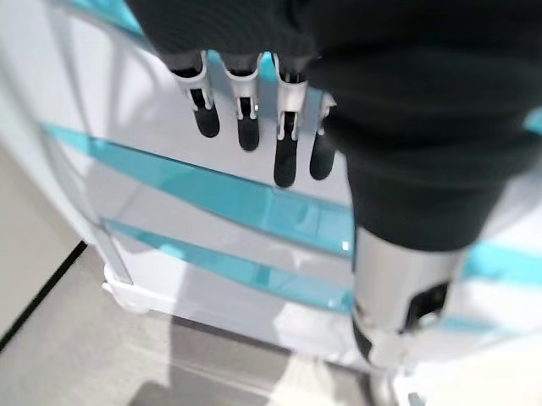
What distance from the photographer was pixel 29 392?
1.498ft

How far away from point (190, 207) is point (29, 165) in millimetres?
146

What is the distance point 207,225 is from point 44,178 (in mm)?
152

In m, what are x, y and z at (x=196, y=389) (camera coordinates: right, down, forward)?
(-0.132, 0.315, 0.496)

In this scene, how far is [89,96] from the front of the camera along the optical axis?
160 mm

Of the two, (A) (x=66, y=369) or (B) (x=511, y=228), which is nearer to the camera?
(B) (x=511, y=228)

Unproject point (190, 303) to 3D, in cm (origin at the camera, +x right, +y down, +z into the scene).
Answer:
(-11.0, 11.6, 37.8)

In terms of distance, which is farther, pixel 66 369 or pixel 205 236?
pixel 66 369

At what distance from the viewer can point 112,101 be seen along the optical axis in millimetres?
158

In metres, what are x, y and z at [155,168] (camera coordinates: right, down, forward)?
(-0.081, -0.040, 0.191)

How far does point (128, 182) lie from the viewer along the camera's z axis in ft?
0.688

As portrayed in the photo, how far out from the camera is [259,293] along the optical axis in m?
0.299

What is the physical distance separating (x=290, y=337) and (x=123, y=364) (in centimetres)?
35.2

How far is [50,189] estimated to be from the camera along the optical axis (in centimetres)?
24.6

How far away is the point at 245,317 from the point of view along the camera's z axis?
37.0cm

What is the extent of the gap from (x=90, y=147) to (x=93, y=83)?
5.5 centimetres

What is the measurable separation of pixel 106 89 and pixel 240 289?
0.745 ft

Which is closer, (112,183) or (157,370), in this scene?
(112,183)

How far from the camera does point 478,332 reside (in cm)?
26.6

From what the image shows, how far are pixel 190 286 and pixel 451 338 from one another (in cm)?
30.5

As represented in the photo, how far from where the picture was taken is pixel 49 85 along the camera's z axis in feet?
0.528

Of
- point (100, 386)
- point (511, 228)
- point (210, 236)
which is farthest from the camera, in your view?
point (100, 386)

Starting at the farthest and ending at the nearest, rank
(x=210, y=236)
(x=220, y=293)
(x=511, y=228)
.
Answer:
(x=220, y=293)
(x=210, y=236)
(x=511, y=228)
